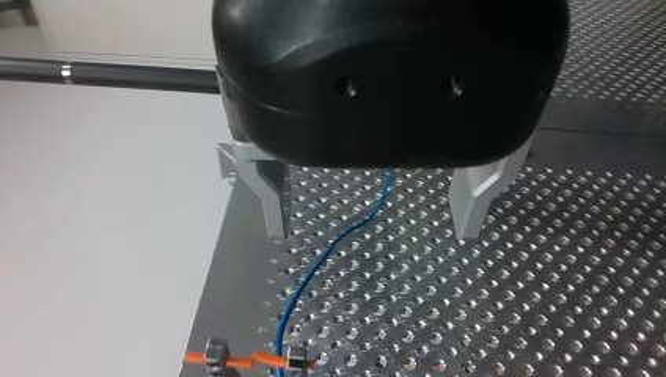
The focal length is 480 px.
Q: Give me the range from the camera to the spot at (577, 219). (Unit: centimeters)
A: 42.9 centimeters
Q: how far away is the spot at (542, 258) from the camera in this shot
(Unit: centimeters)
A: 39.9 centimeters
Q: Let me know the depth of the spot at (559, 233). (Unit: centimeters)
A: 41.5 centimeters
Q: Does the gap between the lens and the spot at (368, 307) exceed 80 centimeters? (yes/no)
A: no
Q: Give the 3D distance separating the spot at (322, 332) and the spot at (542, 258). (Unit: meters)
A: 0.196 meters
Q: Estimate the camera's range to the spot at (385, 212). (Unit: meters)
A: 0.422 meters
